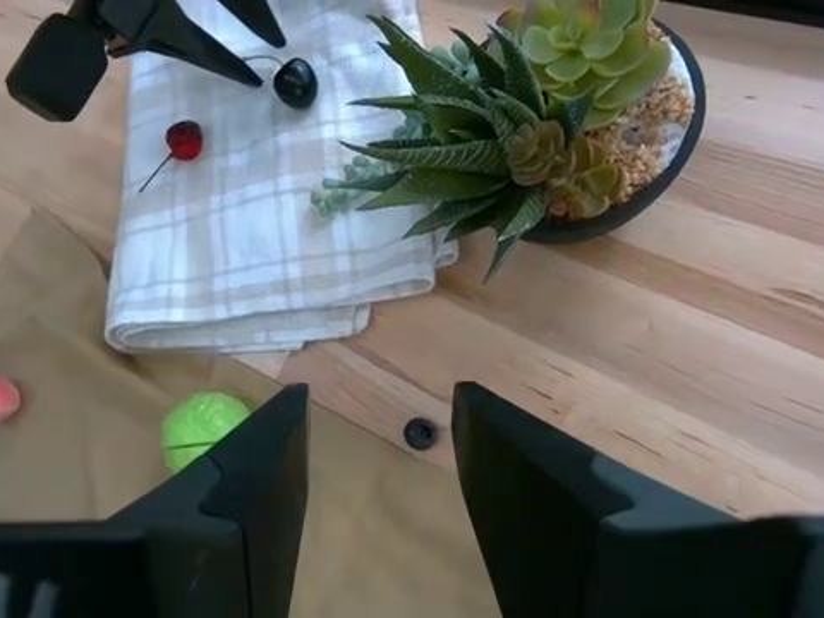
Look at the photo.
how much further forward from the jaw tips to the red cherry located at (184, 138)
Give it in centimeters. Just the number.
25.6
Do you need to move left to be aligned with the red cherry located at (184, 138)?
yes
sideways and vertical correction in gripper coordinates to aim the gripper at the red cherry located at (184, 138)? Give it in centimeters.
left 10.0, then up 3.5
